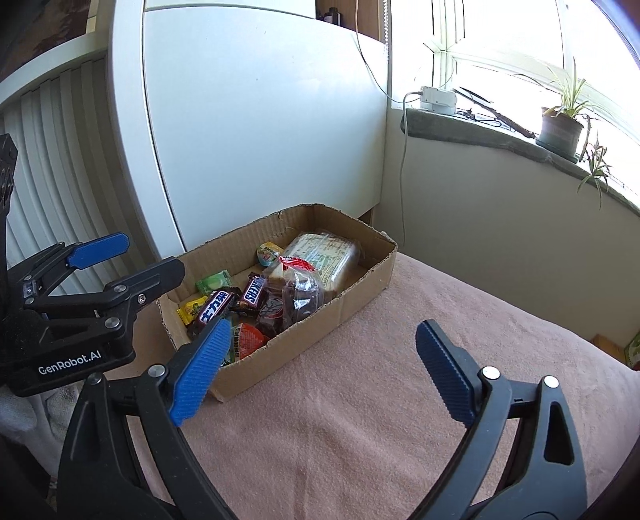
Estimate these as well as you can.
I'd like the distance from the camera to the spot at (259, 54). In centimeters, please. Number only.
27.3
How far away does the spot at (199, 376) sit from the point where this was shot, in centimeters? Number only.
7.6
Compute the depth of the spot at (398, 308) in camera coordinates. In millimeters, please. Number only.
286
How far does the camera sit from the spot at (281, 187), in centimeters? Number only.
43.6
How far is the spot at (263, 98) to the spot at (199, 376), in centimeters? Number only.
38.0
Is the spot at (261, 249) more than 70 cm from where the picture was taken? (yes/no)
no
